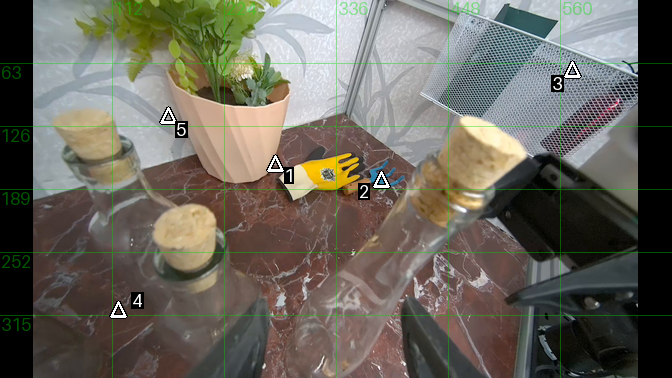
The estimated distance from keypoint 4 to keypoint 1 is 35.7 cm.
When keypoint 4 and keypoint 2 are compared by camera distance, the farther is keypoint 2.
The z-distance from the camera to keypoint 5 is 43.2 cm.
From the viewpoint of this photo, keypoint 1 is 53.6 cm away.
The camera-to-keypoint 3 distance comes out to 40.1 cm.
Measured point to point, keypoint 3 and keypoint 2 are 41.7 cm apart.
